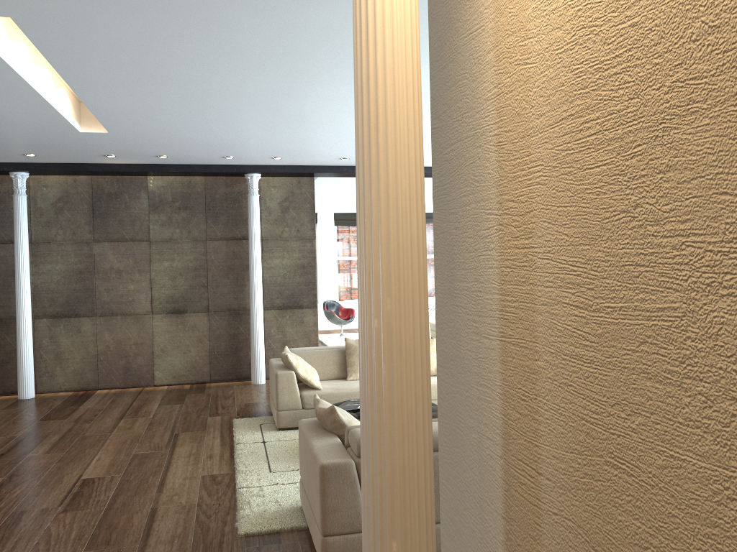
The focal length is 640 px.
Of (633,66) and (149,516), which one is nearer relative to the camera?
(633,66)

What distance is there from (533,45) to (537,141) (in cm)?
21

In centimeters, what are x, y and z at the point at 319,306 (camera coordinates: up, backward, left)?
(-77, -1611, 124)

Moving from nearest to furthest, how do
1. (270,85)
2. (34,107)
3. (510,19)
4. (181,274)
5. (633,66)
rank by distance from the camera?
(633,66), (510,19), (270,85), (34,107), (181,274)

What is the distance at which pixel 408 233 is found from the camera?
1.45 m

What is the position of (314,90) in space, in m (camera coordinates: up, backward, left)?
(1.49, -5.09, 0.43)

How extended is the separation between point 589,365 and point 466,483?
789mm

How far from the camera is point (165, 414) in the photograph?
706 centimetres

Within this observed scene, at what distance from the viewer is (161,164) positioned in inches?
329

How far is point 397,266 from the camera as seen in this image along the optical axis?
1449 mm

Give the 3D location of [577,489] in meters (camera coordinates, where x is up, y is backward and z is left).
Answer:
(-0.42, -1.24, -0.41)

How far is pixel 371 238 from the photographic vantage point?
1.46 meters

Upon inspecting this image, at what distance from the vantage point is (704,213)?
894 millimetres

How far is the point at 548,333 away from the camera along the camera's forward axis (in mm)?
1338

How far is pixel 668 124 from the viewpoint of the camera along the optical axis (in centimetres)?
96

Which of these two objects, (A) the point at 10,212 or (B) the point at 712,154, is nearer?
(B) the point at 712,154

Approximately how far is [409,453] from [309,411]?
484 centimetres

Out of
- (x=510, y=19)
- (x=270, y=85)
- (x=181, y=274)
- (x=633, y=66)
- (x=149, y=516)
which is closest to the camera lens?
(x=633, y=66)

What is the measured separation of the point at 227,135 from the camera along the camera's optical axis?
22.0 feet

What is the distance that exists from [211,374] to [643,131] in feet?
27.9

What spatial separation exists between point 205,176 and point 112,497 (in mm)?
5311

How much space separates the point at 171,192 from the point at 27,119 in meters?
3.03

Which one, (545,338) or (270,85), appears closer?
(545,338)
